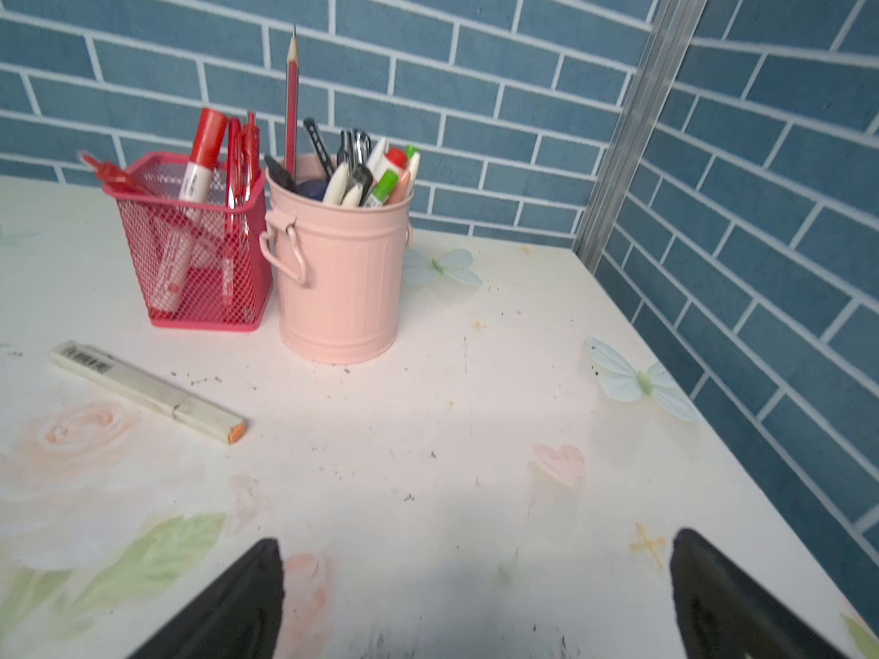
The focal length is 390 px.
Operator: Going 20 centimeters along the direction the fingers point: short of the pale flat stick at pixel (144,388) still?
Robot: No
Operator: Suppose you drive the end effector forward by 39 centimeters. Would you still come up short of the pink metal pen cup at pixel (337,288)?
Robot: No
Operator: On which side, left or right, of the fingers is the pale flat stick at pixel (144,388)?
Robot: Going by the photo, left.
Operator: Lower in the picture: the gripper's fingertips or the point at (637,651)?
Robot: In the picture, the point at (637,651) appears lower than the gripper's fingertips.
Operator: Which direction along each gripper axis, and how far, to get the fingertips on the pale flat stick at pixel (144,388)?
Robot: Move the gripper 19.8 centimeters left, 5.2 centimeters down and 13.3 centimeters forward.
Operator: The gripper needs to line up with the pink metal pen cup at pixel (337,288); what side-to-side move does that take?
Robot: Something like 8.9 centimeters left.
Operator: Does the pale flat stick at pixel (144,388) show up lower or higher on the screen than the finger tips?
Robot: In the picture, the pale flat stick at pixel (144,388) appears higher than the finger tips.
